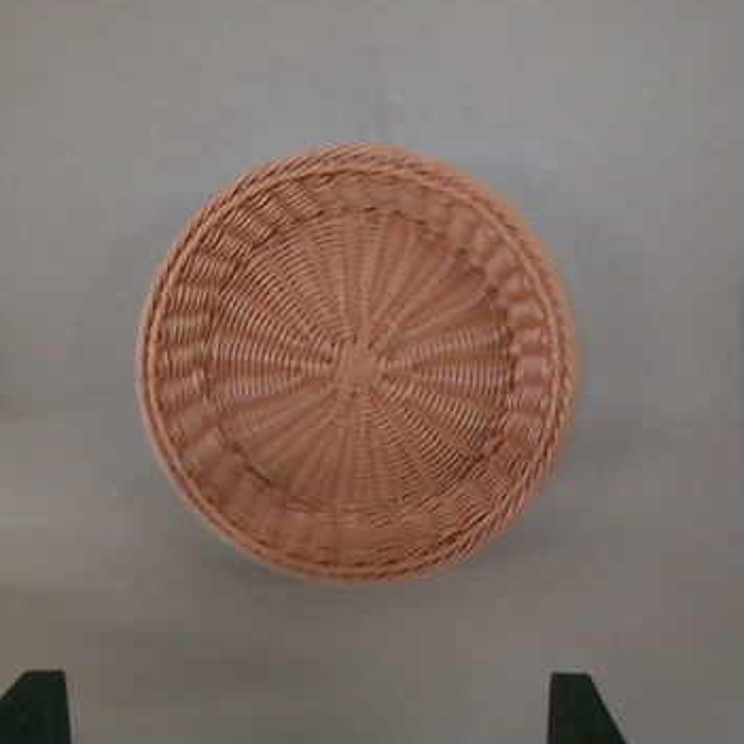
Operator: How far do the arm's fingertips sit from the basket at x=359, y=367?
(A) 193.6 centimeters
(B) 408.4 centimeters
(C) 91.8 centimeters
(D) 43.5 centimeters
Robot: (D) 43.5 centimeters
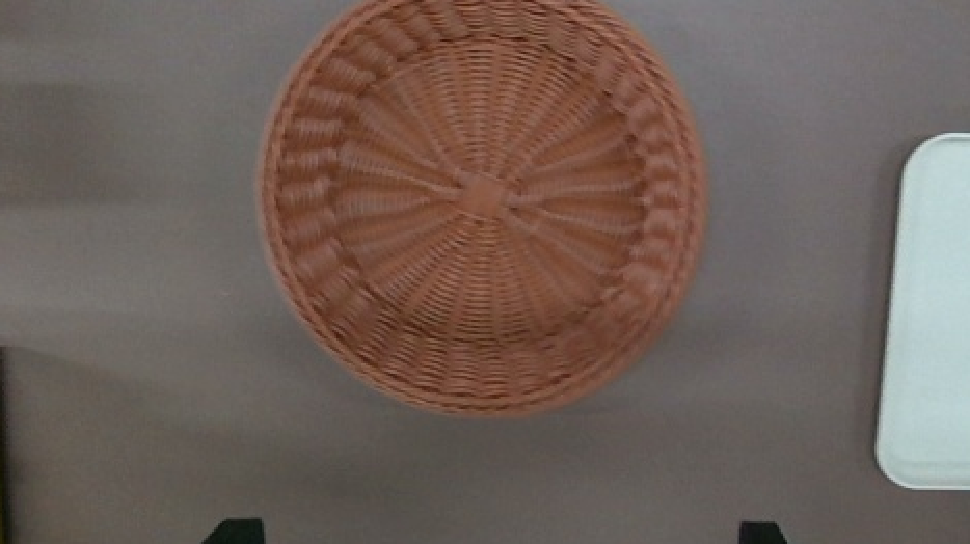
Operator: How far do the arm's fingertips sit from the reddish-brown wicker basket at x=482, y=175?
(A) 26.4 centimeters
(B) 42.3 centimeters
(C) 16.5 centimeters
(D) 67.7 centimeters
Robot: (B) 42.3 centimeters
